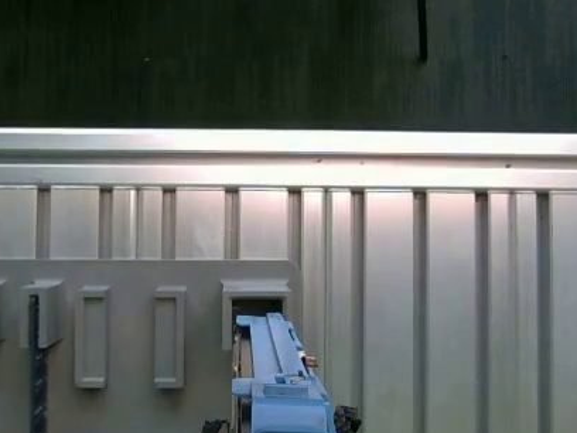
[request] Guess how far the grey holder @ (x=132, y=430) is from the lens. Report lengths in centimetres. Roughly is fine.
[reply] 33
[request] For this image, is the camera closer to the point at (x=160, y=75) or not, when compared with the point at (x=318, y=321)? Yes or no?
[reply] No.
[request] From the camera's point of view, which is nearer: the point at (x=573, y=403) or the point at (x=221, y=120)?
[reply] point at (x=573, y=403)
